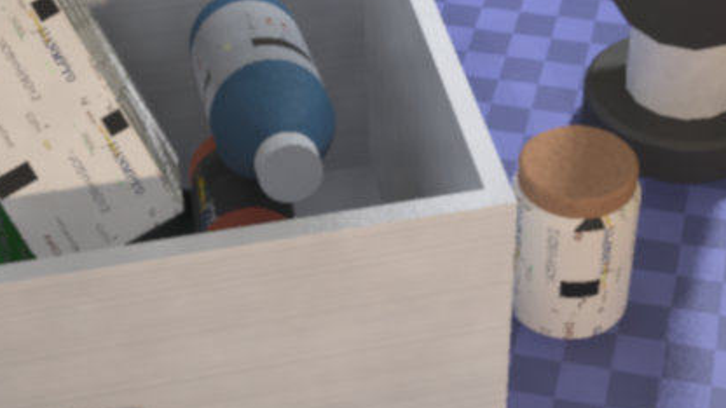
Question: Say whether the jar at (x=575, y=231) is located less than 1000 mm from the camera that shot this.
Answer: yes

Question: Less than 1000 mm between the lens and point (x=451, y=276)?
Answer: yes

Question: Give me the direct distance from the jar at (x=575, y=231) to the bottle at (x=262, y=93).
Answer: 196 mm

